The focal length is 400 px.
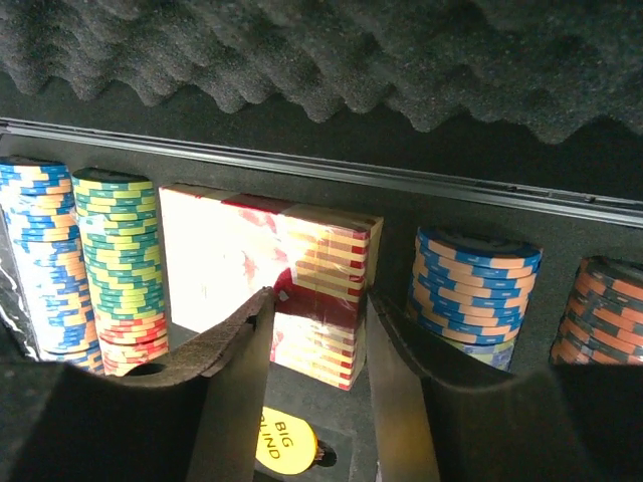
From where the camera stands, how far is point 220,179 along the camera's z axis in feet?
0.52

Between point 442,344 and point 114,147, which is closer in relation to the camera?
point 442,344

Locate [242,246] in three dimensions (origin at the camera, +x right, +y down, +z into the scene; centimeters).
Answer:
(-3.0, 0.1, 14.9)

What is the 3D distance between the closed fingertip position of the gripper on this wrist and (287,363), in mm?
32

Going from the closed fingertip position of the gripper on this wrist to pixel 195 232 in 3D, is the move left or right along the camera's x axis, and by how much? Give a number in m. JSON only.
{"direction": "left", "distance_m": 0.049}

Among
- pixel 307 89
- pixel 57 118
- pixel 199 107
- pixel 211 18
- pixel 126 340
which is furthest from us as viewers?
pixel 126 340

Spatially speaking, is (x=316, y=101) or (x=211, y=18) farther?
(x=316, y=101)

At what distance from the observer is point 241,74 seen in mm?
109

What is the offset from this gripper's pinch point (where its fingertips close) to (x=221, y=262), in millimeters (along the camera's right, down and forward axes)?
(-38, -13, 8)

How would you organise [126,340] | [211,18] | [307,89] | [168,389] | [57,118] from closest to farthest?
[168,389] → [211,18] → [307,89] → [57,118] → [126,340]

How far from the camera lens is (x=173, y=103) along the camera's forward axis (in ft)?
0.47

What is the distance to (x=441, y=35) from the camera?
0.225ft

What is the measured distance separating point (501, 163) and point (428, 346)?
0.06 metres

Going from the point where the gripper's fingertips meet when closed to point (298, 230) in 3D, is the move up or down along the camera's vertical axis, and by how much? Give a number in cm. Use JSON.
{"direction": "up", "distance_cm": 2.5}

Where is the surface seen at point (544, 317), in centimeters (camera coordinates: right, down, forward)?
(7.4, 2.4, 13.1)

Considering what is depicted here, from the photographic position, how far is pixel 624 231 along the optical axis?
0.11 metres

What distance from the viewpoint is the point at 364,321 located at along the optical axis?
14.6 centimetres

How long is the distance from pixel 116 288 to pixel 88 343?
0.221ft

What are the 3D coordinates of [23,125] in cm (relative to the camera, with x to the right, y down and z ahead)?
(-14.0, -5.6, 18.3)

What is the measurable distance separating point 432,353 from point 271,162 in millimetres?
91

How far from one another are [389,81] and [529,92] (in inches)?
1.23

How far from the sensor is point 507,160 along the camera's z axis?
113 millimetres

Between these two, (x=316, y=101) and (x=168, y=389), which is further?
(x=316, y=101)

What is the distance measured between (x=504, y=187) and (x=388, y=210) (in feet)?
0.12

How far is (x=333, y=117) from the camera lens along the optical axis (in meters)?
0.13

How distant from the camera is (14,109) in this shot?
0.566 ft

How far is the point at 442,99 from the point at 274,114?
56mm
